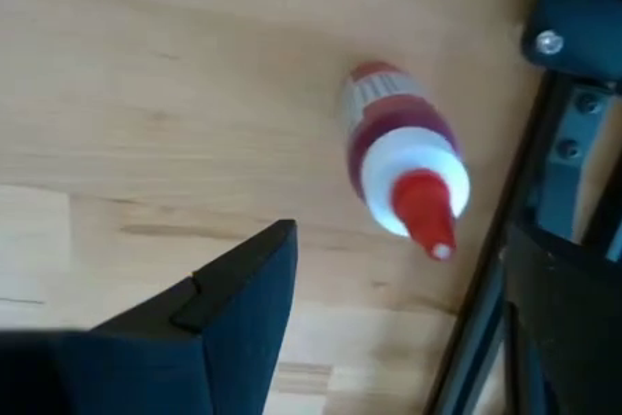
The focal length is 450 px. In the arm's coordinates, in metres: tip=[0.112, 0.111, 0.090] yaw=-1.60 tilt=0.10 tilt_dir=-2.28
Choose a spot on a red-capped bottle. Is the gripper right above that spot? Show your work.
Red-capped bottle: pixel (400, 168)
Where the gripper would land: (403, 226)
Error right in the image ≈ 0.000 m
Error up in the image ≈ 0.015 m
Image right, in the arm's axes = (cos(yaw), sin(yaw)) = (cos(-1.60), sin(-1.60)) = (-0.029, -1.000)
Image up, in the arm's axes = (-sin(yaw), cos(yaw)) = (1.000, -0.029)
Move = error right × image right + error up × image up = 0.000 × (-0.029, -1.000) + 0.015 × (1.000, -0.029) = (0.015, 0.000) m
Goal = tip + move = (0.112, 0.111) + (0.015, 0.000) = (0.127, 0.111) m
Distance to move = √(0.015² + 0.000²) = 0.015 m
Lined up (within 0.02 m)? 0.015 < 0.02, so yes
